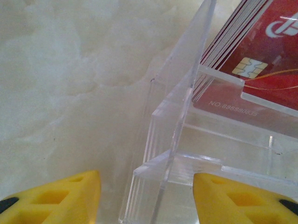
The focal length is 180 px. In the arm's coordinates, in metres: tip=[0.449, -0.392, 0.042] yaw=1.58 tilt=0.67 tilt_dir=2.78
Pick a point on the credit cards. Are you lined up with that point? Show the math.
Credit cards: pixel (270, 52)
Going straight down, the gripper lands at: (137, 173)
Gap right in the image ≈ 0.037 m
Gap up in the image ≈ 0.054 m
Image right, in the arm's axes = (cos(yaw), sin(yaw)) = (cos(1.58), sin(1.58)) = (-0.009, 1.000)
Image up, in the arm's axes = (-sin(yaw), cos(yaw)) = (-1.000, -0.009)
Move = gap right · image right + gap up · image up = 0.037 · (-0.009, 1.000) + 0.054 · (-1.000, -0.009) = (-0.054, 0.037) m
Target = tip + move = (0.449, -0.392) + (-0.054, 0.037) = (0.395, -0.355) m
Length of the move = √((-0.054)² + 0.037²) = 0.065 m
Lined up (within 0.02 m)? 0.065 ≥ 0.02, so no
